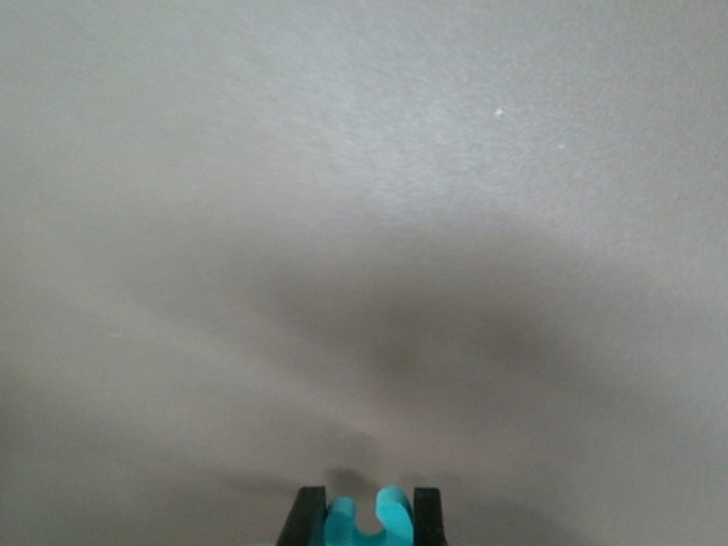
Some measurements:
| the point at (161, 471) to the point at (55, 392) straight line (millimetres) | 42 |
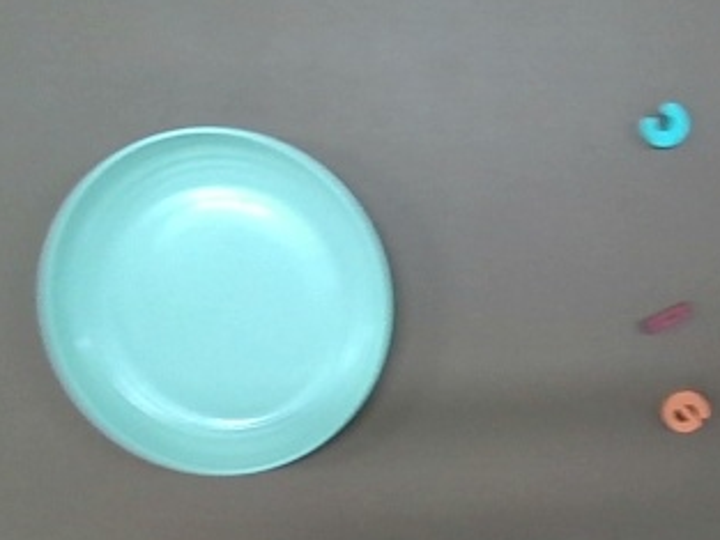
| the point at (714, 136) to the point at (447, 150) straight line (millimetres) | 153 |
